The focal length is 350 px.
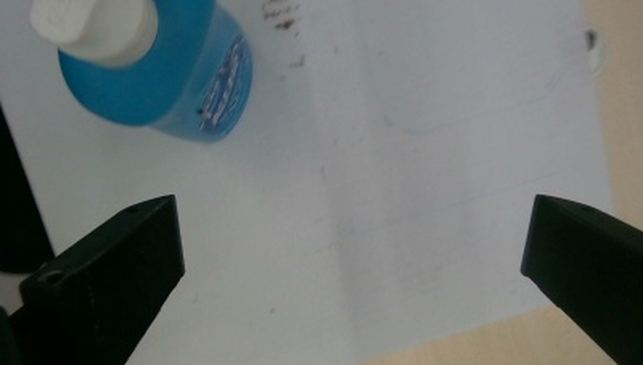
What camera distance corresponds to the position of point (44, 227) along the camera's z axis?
1.012ft

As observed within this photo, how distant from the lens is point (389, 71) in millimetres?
305

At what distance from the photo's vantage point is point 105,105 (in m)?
0.136

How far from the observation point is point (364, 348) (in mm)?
325

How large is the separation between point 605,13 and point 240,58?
0.337 meters

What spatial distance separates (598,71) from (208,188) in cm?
37.6

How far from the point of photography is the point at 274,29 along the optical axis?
0.293 meters

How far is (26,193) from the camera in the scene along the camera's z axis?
0.305 meters

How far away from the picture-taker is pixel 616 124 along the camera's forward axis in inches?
13.18

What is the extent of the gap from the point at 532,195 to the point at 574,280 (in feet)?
0.934

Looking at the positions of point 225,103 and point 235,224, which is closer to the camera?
point 225,103

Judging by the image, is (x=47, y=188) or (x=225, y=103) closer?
(x=225, y=103)

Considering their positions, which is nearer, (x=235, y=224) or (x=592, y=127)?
(x=235, y=224)

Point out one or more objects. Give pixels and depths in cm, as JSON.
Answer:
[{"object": "bottle", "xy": [169, 69], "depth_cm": 13.3}]

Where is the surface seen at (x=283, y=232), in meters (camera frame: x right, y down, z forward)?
(-0.033, 0.044, 0.308)

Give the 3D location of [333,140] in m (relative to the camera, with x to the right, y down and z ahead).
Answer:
(0.011, -0.036, 0.306)

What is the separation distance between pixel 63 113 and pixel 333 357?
12.41 inches

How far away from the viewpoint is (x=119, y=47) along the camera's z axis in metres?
0.109
